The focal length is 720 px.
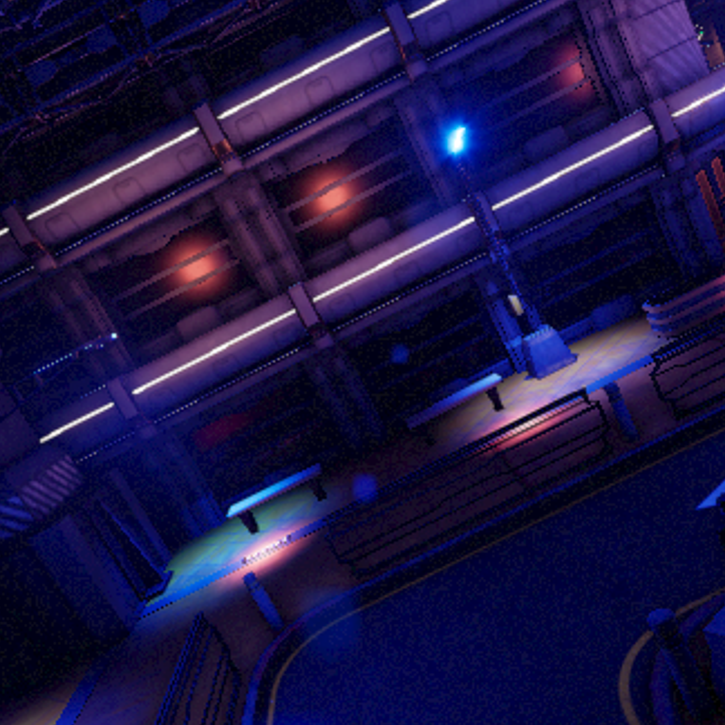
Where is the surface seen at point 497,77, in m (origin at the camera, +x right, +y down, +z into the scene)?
(3.44, -7.11, 18.49)

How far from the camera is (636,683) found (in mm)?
7036

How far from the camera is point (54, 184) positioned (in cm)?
1746

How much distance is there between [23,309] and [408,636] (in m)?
13.9

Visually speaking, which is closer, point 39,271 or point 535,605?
point 535,605

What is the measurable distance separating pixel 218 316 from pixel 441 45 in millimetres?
8558

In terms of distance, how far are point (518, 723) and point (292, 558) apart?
25.5 ft

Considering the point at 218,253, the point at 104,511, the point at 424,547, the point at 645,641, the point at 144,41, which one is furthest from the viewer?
the point at 218,253

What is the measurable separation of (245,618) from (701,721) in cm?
860

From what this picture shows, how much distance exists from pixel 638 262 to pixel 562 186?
3434mm

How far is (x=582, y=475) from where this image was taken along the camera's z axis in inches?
457

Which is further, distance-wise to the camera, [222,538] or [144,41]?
[222,538]

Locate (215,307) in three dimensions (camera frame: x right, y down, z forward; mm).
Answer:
(-3765, -1345, 18809)

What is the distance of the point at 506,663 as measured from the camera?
8.33 m

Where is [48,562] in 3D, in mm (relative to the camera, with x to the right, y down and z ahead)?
(-6366, 4115, 14494)

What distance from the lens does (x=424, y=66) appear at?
679 inches

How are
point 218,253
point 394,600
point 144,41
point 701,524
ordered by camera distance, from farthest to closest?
1. point 218,253
2. point 144,41
3. point 394,600
4. point 701,524

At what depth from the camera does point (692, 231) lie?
744 inches

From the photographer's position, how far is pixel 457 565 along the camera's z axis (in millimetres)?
11218

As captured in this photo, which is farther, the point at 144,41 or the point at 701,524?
the point at 144,41

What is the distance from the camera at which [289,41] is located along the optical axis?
17849 millimetres

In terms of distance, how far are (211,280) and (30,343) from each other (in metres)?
4.97

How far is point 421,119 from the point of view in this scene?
18.2 meters
